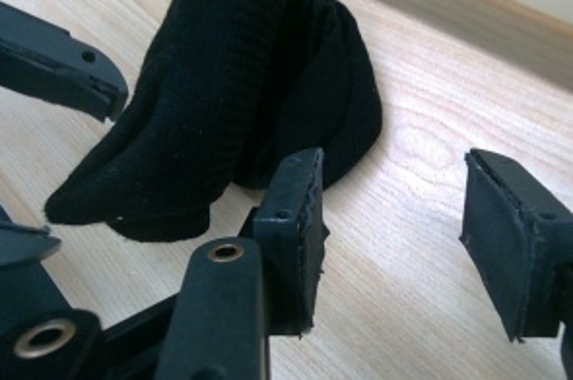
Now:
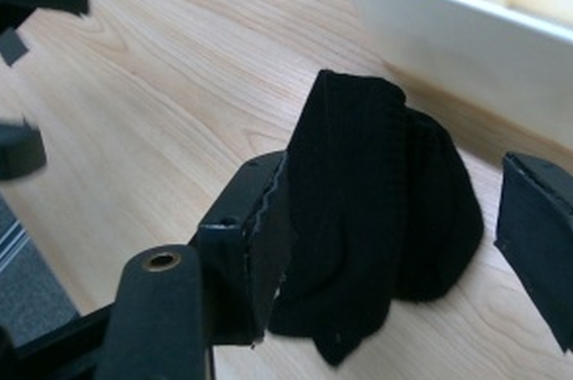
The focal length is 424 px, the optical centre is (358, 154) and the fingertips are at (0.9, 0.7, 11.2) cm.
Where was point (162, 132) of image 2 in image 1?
[84, 5]
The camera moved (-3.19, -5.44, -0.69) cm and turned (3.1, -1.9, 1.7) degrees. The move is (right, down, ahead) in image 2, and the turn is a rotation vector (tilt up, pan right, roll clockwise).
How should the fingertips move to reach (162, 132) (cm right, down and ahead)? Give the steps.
Same point in image 1: (84, 5)
Lens distortion: small
Without the rotation = (84, 5) rotated by (-3.1, 1.9, -1.7) degrees = (104, 41)
Disparity in y = 41 - 132 = -91 px
Pixels from centre = 41 - 154 = -113 px
Depth = (focal length * move down - pixels from centre * move ahead) / disparity = (424 * (-5.44) - (-113) * (-0.69)) / (-91) = (-2306.56 - 77.97) / (-91) = -2384.53 / (-91) = 26.2 cm
Right of the camera = (x - centre x) * depth / focal length = (162 - 358) * 26.2 / 424 = -12.1 cm
Down from the camera = (y - centre y) * depth / focal length = (132 - 154) * 26.2 / 424 = -1.4 cm
From the fingertips = (right, down, depth) - fingertips = (-12.1, -1.4, 26.2) - (0.9, 0.7, 11.2) = (-13.0, -2.1, 15.0) cm
Between the fingers? no
